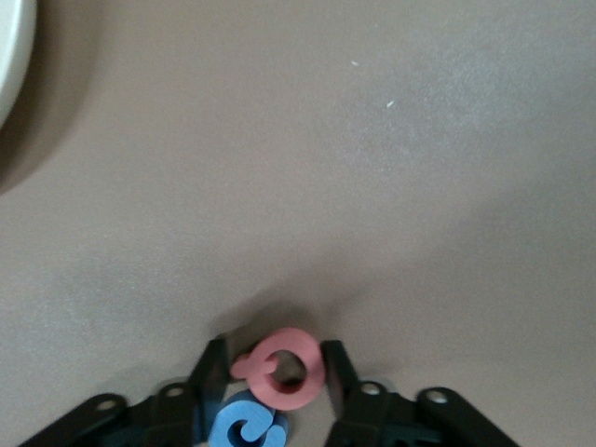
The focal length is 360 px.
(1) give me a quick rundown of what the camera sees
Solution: Two black gripper fingers are at the bottom of the view, with a pink ring-shaped piece and a curly blue piece between them. The surface behind is plain beige-grey with a couple of tiny white specks. The curved edge of a pale object shows in the top left corner.
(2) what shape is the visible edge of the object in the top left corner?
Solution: A smooth curved arc
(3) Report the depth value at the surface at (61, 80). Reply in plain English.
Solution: The camera sees the surface at (61, 80) at a depth of 15.4 cm.
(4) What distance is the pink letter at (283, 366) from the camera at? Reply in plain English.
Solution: The depth at the pink letter at (283, 366) is 15.6 cm.
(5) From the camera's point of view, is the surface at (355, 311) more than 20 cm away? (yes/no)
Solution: no
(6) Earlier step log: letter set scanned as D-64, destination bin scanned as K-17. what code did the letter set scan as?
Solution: The letter set scanned as D-64.
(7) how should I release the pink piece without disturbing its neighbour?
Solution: Open the fingers slowly and evenly
